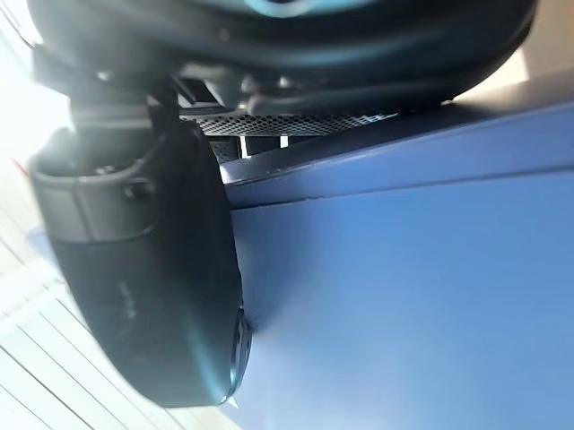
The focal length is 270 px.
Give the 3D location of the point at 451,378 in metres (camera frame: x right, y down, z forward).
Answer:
(0.041, 0.041, 0.069)

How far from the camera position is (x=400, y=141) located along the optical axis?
0.046 meters

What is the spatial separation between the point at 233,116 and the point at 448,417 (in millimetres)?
108

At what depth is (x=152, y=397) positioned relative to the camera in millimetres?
64

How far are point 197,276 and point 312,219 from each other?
0.028 meters

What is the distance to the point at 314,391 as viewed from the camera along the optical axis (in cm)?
11.5

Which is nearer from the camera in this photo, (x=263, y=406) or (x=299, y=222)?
(x=299, y=222)

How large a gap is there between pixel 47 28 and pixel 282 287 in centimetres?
7.2

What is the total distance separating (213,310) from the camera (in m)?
0.061

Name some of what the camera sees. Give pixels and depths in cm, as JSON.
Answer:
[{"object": "blue cover", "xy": [404, 270], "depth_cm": 5.7}]

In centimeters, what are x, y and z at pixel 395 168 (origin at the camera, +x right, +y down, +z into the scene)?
(1.9, -0.9, 4.8)

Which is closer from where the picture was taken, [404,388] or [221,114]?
[221,114]

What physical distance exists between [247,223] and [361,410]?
0.293 ft

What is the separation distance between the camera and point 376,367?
0.283 ft

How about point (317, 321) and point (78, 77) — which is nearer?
point (78, 77)

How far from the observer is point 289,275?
7.7cm

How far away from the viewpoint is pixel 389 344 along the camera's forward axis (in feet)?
0.240

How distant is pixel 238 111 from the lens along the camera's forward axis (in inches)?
2.47
